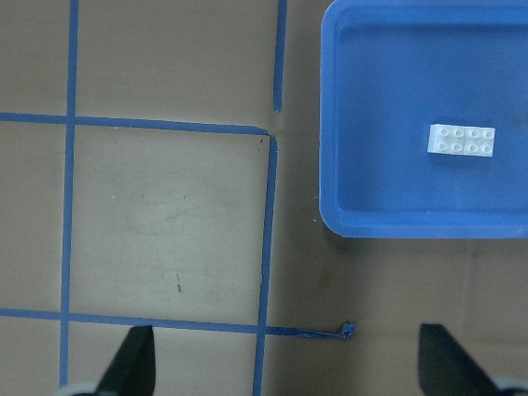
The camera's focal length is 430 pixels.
- Could you estimate how far the blue tray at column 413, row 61 is from the camera (centimeters)? A rough figure will do. Say it as you would aloud.
- Forty-nine centimetres.
- How should I move, left or right, to get my gripper in line with the small white four-stud plastic brick?
- Right.
- how far left right up down to get on the blue tray
I need it in centimeters. A rough figure will do. Say it as you would aloud.
- Right seventeen centimetres, then up fifteen centimetres.
- As viewed from the wrist camera, by how much is the small white four-stud plastic brick above or below the gripper's line (centimeters)? A rough figure will do. Say it as you would aloud.
- Up six centimetres.
